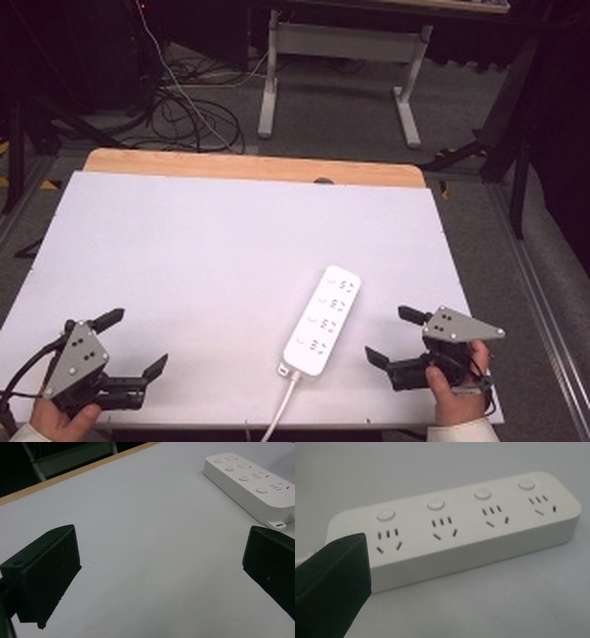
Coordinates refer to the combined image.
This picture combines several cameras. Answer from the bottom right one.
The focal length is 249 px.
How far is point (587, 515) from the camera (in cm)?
24.4
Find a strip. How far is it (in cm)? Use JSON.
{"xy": [459, 529], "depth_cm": 19.1}
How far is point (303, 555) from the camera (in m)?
0.217
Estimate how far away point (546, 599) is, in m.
0.182
